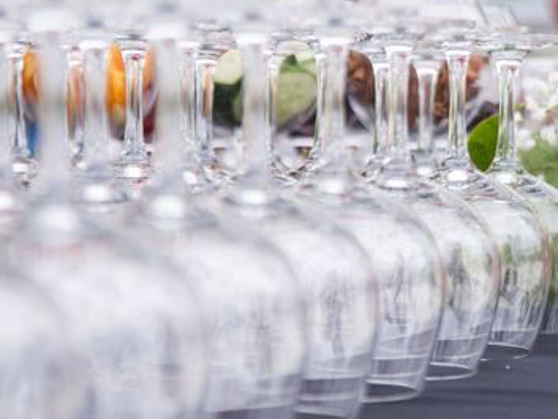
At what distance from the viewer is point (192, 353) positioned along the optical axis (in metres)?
0.71

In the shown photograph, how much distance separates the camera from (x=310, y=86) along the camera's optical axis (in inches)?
53.3

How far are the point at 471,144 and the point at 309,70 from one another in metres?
0.15

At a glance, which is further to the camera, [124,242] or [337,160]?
[337,160]

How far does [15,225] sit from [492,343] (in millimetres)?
462

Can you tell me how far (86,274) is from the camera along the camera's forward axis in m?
0.69

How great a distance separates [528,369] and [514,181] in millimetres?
157

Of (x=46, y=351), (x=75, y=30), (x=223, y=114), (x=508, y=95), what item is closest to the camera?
(x=46, y=351)

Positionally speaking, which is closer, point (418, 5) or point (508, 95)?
point (508, 95)

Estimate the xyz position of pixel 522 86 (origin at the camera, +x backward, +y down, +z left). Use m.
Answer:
(-1.58, -0.12, -0.24)

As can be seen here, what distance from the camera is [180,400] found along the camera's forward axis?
2.33 ft

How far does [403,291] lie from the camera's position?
91 centimetres

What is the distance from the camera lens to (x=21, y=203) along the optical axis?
0.76 metres

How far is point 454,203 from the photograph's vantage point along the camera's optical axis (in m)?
1.00

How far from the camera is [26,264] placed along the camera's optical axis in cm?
68

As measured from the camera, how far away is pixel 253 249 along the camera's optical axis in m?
0.77

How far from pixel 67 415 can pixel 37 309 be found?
0.04 meters

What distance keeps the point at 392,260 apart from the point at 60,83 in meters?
0.26

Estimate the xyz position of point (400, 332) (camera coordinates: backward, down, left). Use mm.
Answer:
(-926, 71, -70)

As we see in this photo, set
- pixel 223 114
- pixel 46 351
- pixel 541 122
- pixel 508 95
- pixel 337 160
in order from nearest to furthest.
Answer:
1. pixel 46 351
2. pixel 337 160
3. pixel 508 95
4. pixel 223 114
5. pixel 541 122

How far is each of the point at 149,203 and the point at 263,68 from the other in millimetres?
103

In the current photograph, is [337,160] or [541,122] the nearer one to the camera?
[337,160]

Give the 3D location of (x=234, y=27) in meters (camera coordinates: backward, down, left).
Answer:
(-0.80, -0.09, 0.02)
